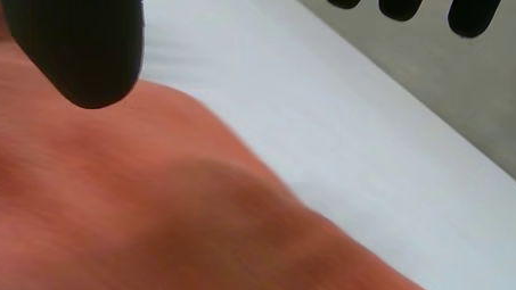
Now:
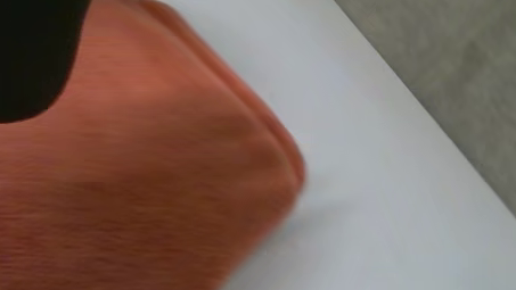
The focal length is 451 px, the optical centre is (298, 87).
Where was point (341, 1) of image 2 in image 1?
[367, 50]
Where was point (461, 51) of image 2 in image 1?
[513, 83]
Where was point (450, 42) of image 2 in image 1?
[498, 75]
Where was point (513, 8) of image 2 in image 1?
out of view
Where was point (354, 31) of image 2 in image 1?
[389, 80]
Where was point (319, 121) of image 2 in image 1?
[380, 198]
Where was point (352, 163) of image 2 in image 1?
[431, 245]
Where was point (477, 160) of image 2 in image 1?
out of view
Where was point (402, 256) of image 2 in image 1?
out of view
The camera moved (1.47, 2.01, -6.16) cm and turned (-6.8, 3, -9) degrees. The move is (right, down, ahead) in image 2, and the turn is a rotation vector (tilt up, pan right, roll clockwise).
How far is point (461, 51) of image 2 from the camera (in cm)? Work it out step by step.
Match in image 1: (513, 83)
Lens distortion: small
Corrected for the turn = (513, 83) rotated by (6.8, -3, 9) degrees = (488, 61)
Disparity in x = 488 − 461 = 27 px
Pixels from centre = 488 − 298 = 190 px
Depth = (focal length × move right − pixels from centre × move ahead) ÷ disparity = (451 × 1.47 − 190 × (-6.16)) ÷ 27 = (662.97 − (-1170.4)) ÷ 27 = 1833.37 ÷ 27 = 67.9 cm
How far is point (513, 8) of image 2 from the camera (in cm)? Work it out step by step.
Match in image 1: out of view, so can't triangulate
Depth ≈ 62.4 cm
